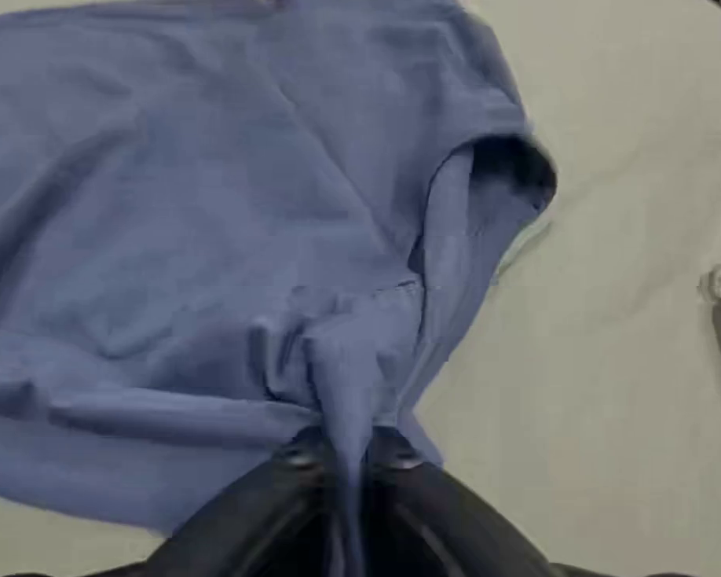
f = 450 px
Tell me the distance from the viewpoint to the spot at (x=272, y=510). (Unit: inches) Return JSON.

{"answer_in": 3}

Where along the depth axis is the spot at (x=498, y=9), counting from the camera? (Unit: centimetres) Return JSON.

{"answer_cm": 37}

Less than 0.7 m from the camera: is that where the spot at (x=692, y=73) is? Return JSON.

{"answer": true}

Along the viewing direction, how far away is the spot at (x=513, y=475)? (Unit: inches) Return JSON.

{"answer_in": 6}

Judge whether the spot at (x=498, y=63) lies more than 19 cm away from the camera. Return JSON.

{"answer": true}

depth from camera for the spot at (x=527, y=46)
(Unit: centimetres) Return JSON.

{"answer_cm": 32}

